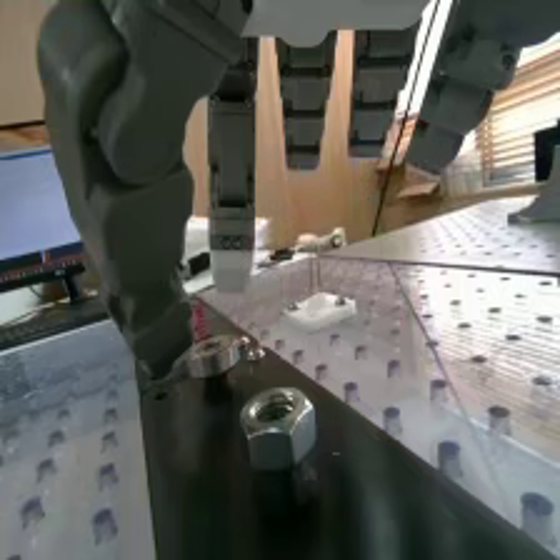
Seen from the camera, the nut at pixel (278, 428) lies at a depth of 0.085 m.
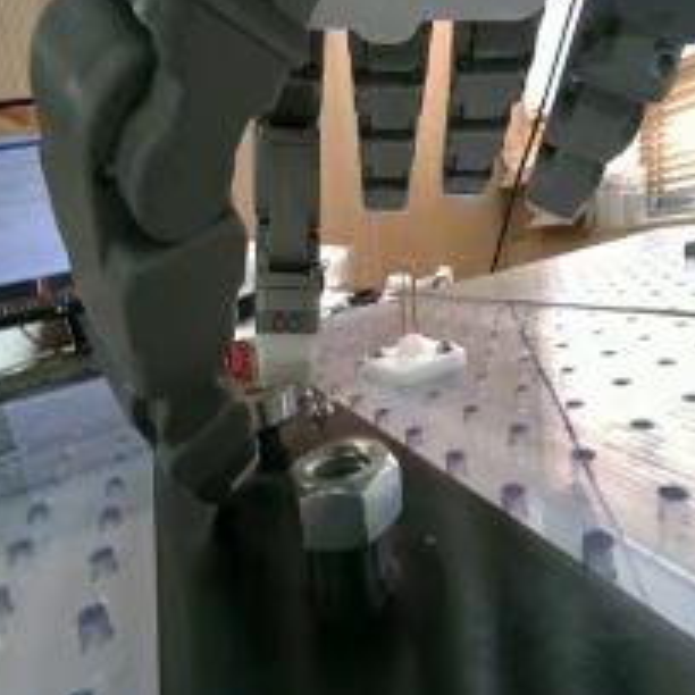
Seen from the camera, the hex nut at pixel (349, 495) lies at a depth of 0.076 m.
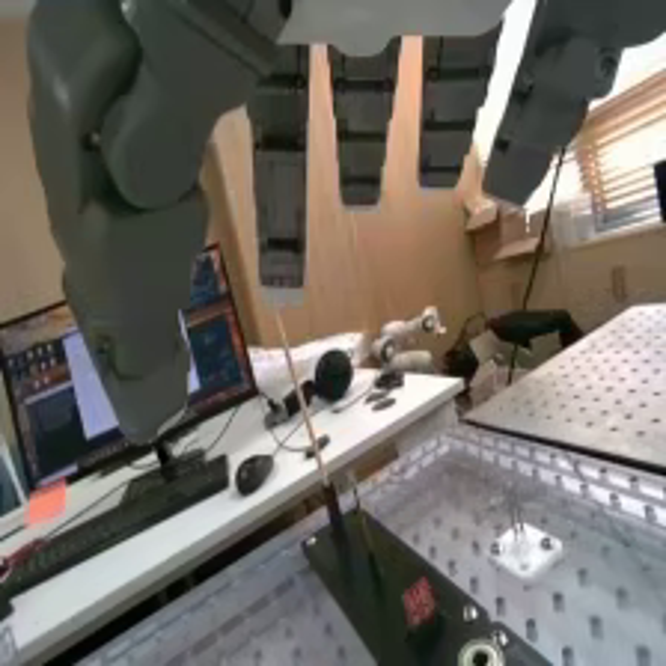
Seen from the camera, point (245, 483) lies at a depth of 0.781 m.
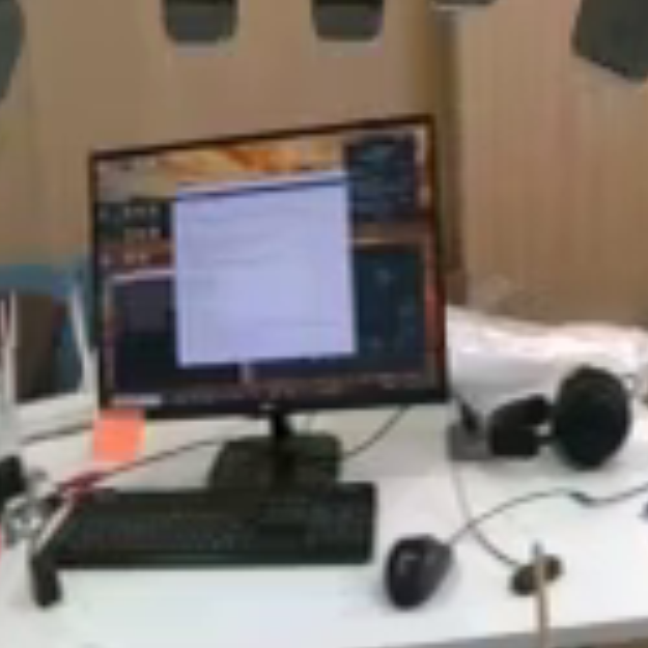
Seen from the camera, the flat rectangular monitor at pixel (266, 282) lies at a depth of 1.097 m.
